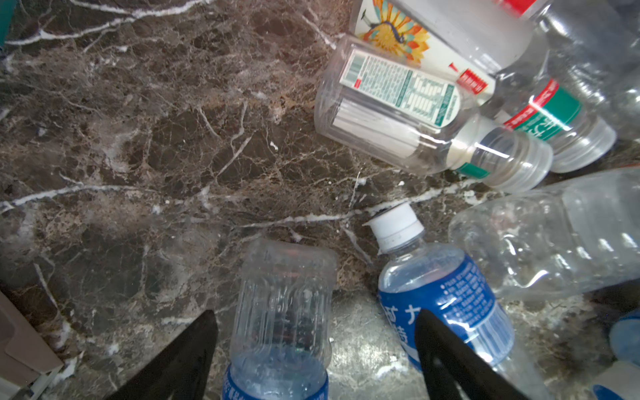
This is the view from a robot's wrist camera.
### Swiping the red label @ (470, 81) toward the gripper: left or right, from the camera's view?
left

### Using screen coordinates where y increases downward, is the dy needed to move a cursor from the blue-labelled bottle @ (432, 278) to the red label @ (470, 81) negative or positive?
negative

